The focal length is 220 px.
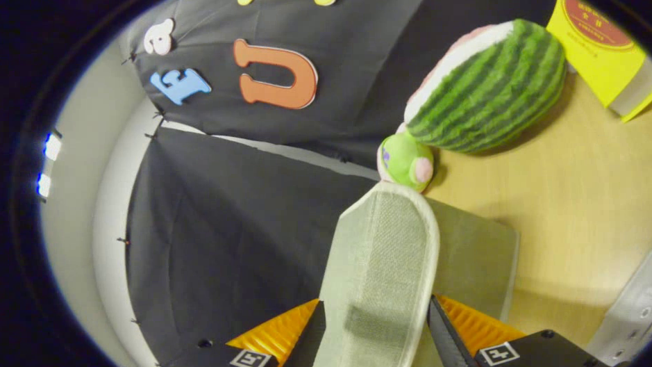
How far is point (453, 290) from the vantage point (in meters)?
0.121

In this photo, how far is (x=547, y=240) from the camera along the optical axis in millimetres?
130

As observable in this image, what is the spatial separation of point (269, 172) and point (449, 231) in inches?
39.14

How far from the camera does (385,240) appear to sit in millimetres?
119

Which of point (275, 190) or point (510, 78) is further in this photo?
point (275, 190)

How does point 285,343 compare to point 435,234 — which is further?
point 435,234

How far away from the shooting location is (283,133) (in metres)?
0.981

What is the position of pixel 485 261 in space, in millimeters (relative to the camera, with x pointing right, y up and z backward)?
(126, -70, -136)

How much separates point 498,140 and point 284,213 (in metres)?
0.943

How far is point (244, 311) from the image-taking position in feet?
2.968

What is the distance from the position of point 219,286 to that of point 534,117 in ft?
4.267

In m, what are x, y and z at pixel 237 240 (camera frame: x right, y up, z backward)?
(-0.453, -0.302, -1.017)

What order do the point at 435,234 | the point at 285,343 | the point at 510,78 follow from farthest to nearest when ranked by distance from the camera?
the point at 510,78, the point at 435,234, the point at 285,343

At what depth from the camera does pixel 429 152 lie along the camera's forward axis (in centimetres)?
40.6

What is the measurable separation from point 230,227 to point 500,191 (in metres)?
1.097

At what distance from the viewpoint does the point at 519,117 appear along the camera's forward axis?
16.8 cm

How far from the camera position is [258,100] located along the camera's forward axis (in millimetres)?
797

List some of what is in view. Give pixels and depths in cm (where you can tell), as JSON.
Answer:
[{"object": "white shoe", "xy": [646, 298]}, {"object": "small green plush toy", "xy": [406, 159], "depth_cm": 40.9}, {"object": "watermelon cushion", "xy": [493, 86], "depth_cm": 15.9}, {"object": "storage box", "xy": [475, 260], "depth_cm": 13.4}, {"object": "yellow box", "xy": [597, 44]}, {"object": "wooden table", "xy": [587, 183]}]
